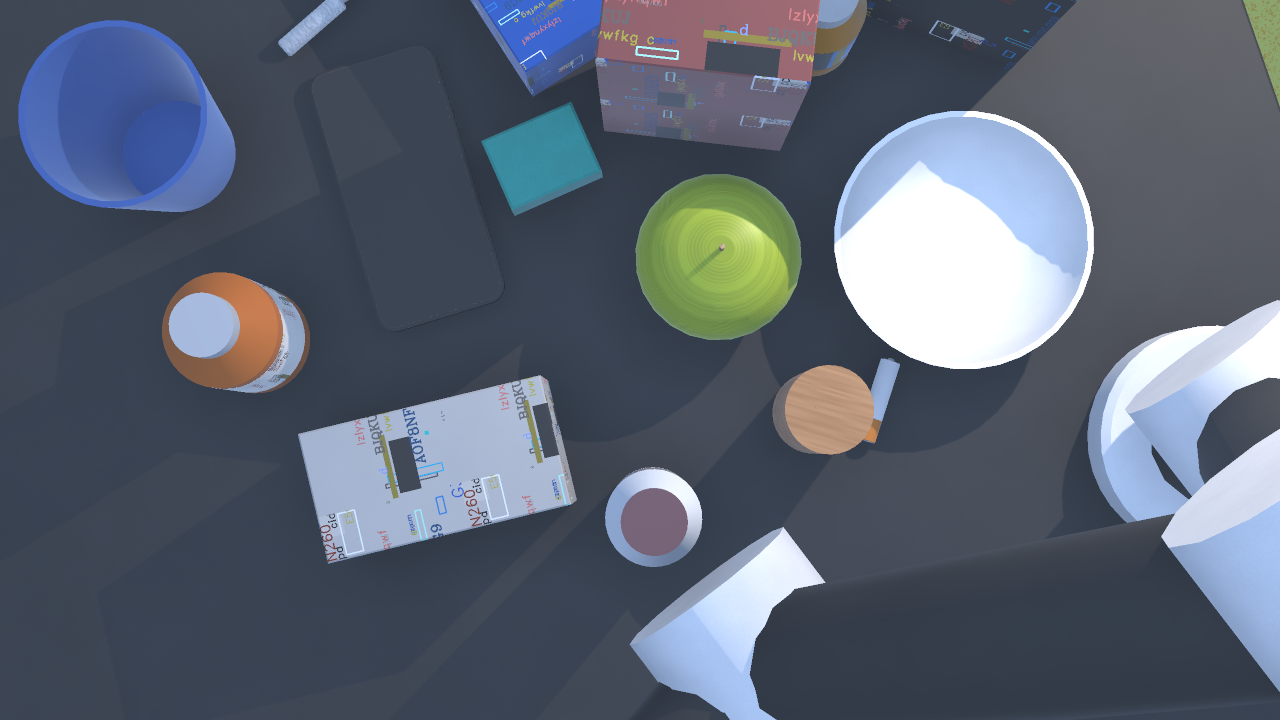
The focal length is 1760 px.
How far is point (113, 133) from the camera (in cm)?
91.7
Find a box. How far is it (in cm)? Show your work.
Pixel: (705, 68)
Edge pixels: (596, 53), (810, 76)
Apparent size = sqrt((810 - 596)**2 + (76 - 53)**2) = 215 px
Actual size ~ 9.3 cm
Depth = focal length * actual size / apparent size = 1760 * 9.3 / 215 = 76.1 cm
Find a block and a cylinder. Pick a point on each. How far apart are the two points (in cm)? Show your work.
Block: pixel (542, 158), depth ~ 90.9 cm
Cylinder: pixel (823, 410), depth ~ 84.6 cm
Gap across the image ~ 18.9 cm
Depth gap = 90.9 - 84.6 = 6.3 cm
Total distance = sqrt(gap across the image**2 + depth gap**2) = sqrt(18.9**2 + 6.3**2) = 19.9 cm
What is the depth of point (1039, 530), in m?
0.924
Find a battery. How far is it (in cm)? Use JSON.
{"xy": [881, 394], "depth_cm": 91.7}
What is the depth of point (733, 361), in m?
0.929
